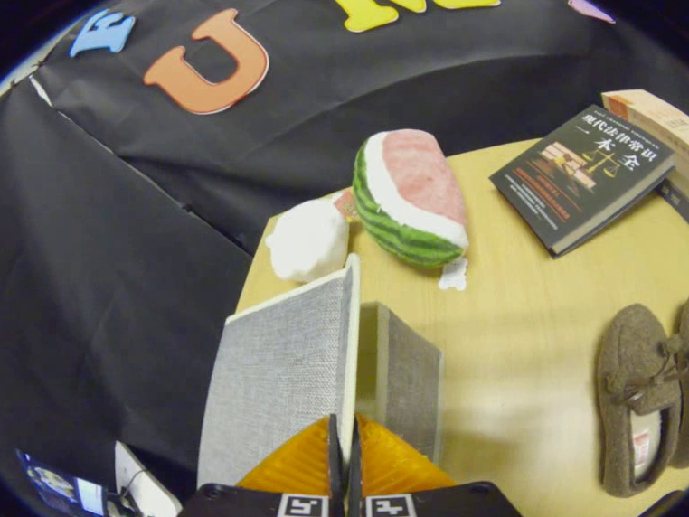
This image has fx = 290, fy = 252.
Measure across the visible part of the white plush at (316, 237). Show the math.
True span ≈ 14.2 cm
Edge pixels: (270, 255), (348, 226)
Apparent span = √((348 − 270)² + (255 − 226)²) = 83 px
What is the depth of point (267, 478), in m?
0.079
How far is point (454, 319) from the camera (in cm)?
35.5
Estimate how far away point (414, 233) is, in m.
0.340
